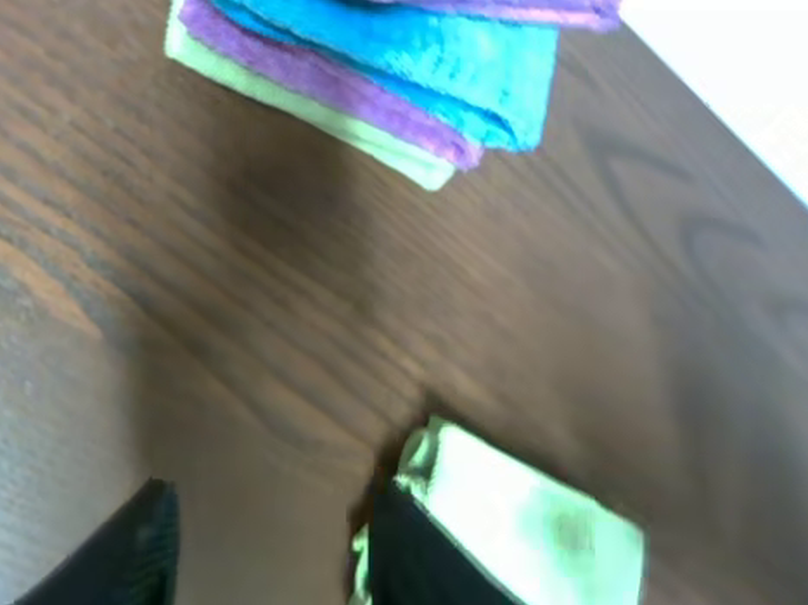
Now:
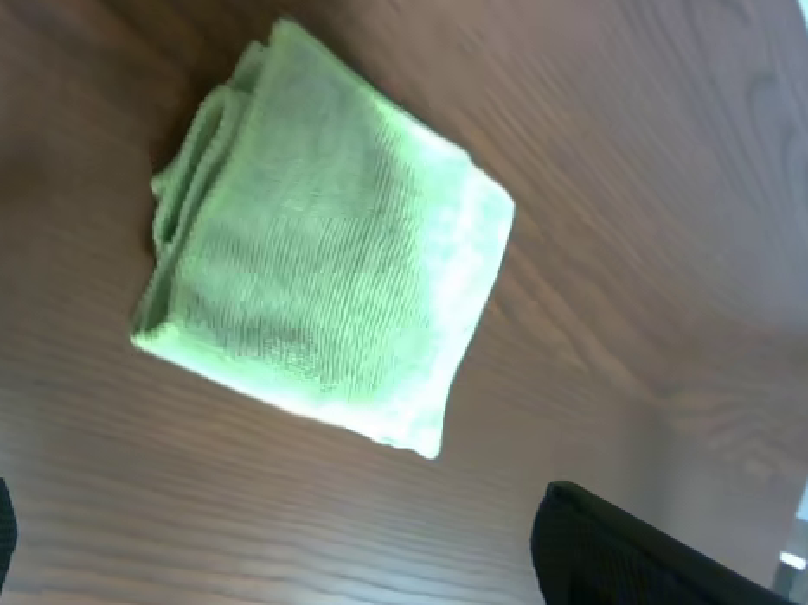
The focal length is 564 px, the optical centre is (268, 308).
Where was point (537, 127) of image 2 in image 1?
[655, 446]
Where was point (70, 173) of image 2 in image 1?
[295, 531]
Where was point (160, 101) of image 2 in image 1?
[356, 471]
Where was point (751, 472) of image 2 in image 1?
out of view
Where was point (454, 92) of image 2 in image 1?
[576, 430]
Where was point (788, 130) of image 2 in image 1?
out of view
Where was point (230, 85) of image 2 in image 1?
[412, 469]
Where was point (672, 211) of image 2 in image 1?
out of view
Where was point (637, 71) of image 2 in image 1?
[743, 384]
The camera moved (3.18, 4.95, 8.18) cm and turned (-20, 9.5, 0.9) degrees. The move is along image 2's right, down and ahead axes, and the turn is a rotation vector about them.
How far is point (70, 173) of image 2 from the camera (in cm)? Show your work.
In image 1: (295, 531)
Lens distortion: small
With the camera's turn undone = (295, 531) rotated by (20, -9.5, -0.9) degrees = (203, 324)
Parallax in y = 324 - 173 = 151 px
Pixels from centre = 324 - 308 = 16 px
Depth = (focal length * move down - pixels from centre * move ahead) / parallax = (564 * 4.95 - 16 * 8.18) / 151 = (2791.8 - 130.88) / 151 = 2660.92 / 151 = 17.6 cm
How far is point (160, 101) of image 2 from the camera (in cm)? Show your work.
In image 1: (356, 471)
Lens distortion: small
With the camera's turn undone = (356, 471) rotated by (20, -9.5, -0.9) degrees = (260, 268)
Parallax in y = 268 - 101 = 167 px
Pixels from centre = 268 - 308 = -40 px
Depth = (focal length * move down - pixels from centre * move ahead) / parallax = (564 * 4.95 - (-40) * 8.18) / 167 = (2791.8 - (-327.2)) / 167 = 3119 / 167 = 18.7 cm
